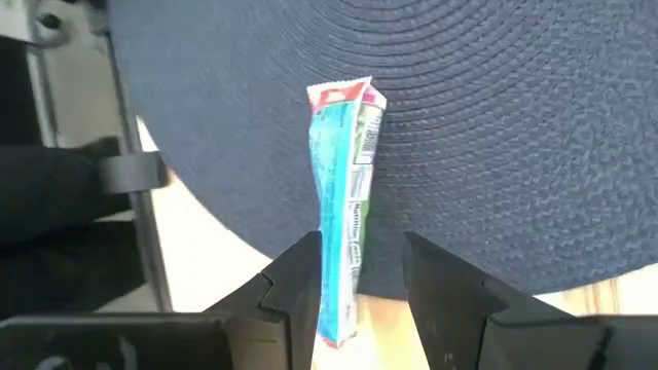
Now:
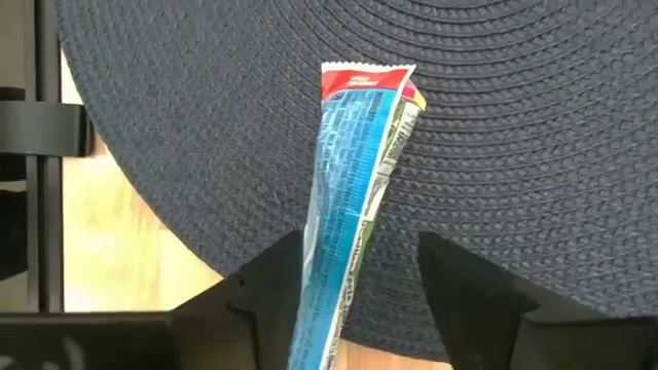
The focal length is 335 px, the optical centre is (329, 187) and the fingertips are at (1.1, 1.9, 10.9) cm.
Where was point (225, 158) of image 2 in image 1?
[256, 171]
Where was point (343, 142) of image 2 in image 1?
[325, 147]
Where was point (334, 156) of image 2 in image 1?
[322, 157]
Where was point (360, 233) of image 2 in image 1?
[356, 212]
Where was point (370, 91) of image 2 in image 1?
[340, 104]
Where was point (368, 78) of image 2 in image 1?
[340, 93]
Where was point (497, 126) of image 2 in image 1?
[455, 107]
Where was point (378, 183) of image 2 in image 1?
[361, 171]
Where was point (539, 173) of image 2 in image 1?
[497, 139]
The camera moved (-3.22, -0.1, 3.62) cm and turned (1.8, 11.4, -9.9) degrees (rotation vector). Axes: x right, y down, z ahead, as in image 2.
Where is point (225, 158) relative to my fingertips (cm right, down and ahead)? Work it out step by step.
Same point in image 1: (256, 171)
Lens distortion: small
Without the rotation = (256, 171) rotated by (-1.8, -11.4, 9.9) degrees = (186, 162)
Parallax in x = 186 - 225 = -39 px
Pixels from centre = 186 - 329 = -143 px
Depth = (focal length * move right - pixels from centre * move ahead) / parallax = (335 * (-3.22) - (-143) * 3.62) / (-39) = (-1078.7 - (-517.66)) / (-39) = -561.04 / (-39) = 14.4 cm
Right of the camera = (x - centre x) * depth / focal length = (225 - 329) * 14.4 / 335 = -4.5 cm
Down from the camera = (y - centre y) * depth / focal length = (158 - 187) * 14.4 / 335 = -1.2 cm
From the fingertips = (right, down, depth) - fingertips = (-4.5, -1.2, 14.4) - (1.1, 1.9, 10.9) = (-5.6, -3.1, 3.5) cm
Between the fingers? no
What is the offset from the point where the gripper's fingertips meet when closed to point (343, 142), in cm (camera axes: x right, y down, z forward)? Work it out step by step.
Same point in image 1: (325, 147)
Lens distortion: small
Without the rotation = (325, 147) rotated by (-1.8, -11.4, 9.9) degrees = (264, 151)
Parallax in x = 264 - 343 = -79 px
Pixels from centre = 264 - 329 = -65 px
Depth = (focal length * move right - pixels from centre * move ahead) / parallax = (335 * (-3.22) - (-65) * 3.62) / (-79) = (-1078.7 - (-235.3)) / (-79) = -843.4 / (-79) = 10.7 cm
Right of the camera = (x - centre x) * depth / focal length = (343 - 329) * 10.7 / 335 = 0.4 cm
Down from the camera = (y - centre y) * depth / focal length = (142 - 187) * 10.7 / 335 = -1.4 cm
From the fingertips = (right, down, depth) - fingertips = (0.4, -1.4, 10.7) - (1.1, 1.9, 10.9) = (-0.7, -3.3, -0.2) cm
Between the fingers? no
